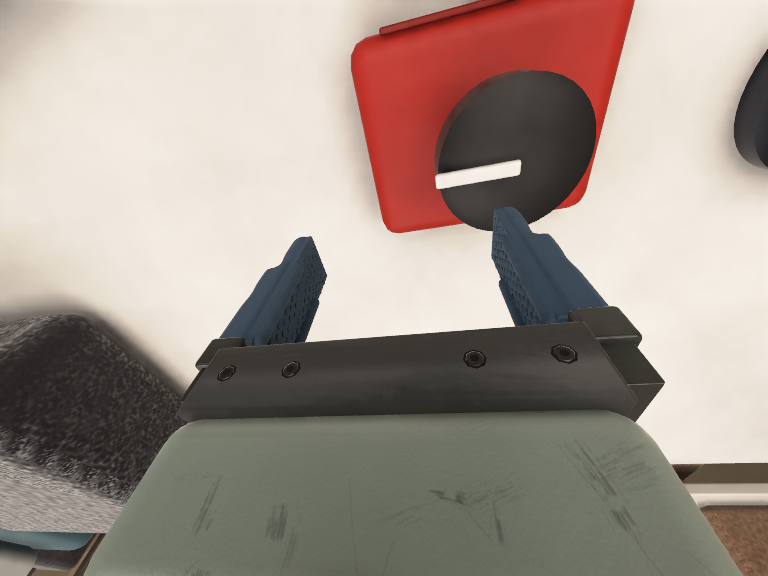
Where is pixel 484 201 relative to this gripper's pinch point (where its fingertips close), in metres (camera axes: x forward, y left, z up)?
(0.047, -0.063, 0.039)

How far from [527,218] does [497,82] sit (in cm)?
9.1

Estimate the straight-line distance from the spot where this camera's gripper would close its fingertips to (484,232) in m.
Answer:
0.266

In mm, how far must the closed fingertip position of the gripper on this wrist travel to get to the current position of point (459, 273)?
292

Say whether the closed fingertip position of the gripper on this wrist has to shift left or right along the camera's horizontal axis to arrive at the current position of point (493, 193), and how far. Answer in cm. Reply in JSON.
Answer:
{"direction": "right", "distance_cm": 6.7}

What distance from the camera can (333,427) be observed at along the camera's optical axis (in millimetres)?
53

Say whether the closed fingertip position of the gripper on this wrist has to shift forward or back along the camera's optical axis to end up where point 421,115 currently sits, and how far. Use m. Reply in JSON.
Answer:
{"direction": "forward", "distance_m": 0.094}

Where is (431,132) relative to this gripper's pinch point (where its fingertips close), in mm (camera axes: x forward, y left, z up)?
(102, -34, 120)

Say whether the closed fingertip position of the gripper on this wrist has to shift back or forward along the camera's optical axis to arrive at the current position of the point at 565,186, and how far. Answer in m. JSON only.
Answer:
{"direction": "forward", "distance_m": 0.039}

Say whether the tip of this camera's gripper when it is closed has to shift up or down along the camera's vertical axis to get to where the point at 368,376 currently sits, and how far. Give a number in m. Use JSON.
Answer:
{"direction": "down", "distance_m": 0.043}

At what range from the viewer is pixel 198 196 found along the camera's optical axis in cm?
36.6

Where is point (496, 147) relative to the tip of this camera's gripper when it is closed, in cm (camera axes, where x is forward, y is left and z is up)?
(2.4, -6.2, 6.6)

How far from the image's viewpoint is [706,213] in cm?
34.8

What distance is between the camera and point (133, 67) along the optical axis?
0.929 feet

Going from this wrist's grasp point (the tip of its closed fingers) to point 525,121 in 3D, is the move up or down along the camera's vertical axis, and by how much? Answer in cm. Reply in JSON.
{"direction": "up", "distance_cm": 7.7}

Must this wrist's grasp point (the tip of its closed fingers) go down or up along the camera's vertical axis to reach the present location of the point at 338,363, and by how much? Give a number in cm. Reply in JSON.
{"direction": "down", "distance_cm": 4.1}

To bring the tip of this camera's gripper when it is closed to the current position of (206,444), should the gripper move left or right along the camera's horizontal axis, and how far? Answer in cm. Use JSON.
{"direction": "left", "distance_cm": 4.5}

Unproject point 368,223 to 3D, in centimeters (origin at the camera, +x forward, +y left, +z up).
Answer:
(37.9, 2.1, 8.9)

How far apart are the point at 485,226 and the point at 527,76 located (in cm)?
9.2

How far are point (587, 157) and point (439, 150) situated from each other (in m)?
0.096
